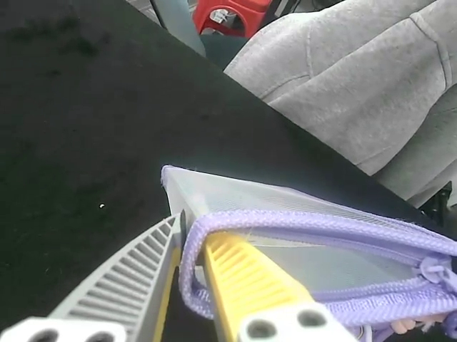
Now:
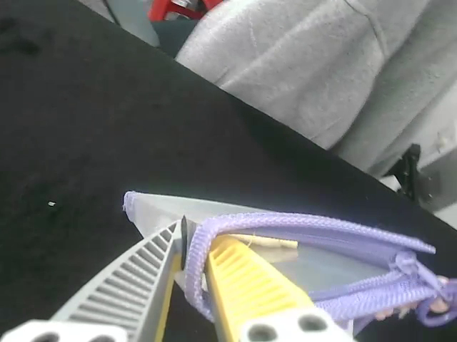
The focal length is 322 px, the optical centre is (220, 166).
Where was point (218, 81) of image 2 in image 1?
[265, 98]
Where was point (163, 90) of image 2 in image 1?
[213, 102]
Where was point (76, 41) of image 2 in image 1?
[132, 47]
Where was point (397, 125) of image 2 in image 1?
[444, 159]
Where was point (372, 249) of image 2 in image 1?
moved
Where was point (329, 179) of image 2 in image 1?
[377, 209]
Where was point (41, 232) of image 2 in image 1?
[87, 234]
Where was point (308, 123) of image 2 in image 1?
[355, 148]
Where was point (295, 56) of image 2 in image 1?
[353, 78]
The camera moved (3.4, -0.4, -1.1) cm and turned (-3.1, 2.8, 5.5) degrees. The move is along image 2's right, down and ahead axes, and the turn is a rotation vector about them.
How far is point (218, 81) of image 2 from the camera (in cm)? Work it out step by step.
Match in image 1: (265, 98)
Lens distortion: small
Corrected for the turn = (265, 98) rotated by (3.1, -2.8, -5.5) degrees = (242, 77)
Disparity in x = 242 - 218 = 24 px
Pixels from centre = 242 - 220 = 22 px
Depth = (focal length * move right - pixels from centre * move ahead) / disparity = (322 * 3.4 - 22 * (-1.1)) / 24 = (1094.8 - (-24.2)) / 24 = 1119 / 24 = 46.6 cm
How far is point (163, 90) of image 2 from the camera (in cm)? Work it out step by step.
Match in image 1: (213, 102)
Lens distortion: small
Corrected for the turn = (213, 102) rotated by (3.1, -2.8, -5.5) degrees = (190, 85)
Disparity in x = 190 - 163 = 27 px
Pixels from centre = 190 - 220 = -30 px
Depth = (focal length * move right - pixels from centre * move ahead) / disparity = (322 * 3.4 - (-30) * (-1.1)) / 27 = (1094.8 - 33) / 27 = 1061.8 / 27 = 39.3 cm
